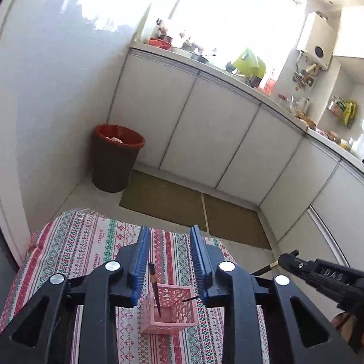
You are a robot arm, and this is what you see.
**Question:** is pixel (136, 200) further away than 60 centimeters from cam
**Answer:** Yes.

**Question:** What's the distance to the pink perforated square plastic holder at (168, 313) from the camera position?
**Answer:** It's 30.6 centimeters away.

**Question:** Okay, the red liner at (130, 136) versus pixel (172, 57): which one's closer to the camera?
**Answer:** Pixel (172, 57), I think.

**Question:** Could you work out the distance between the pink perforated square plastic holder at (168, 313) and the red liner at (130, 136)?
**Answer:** approx 88.8 centimeters

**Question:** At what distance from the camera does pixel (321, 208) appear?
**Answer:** Looks like 77.1 centimeters.

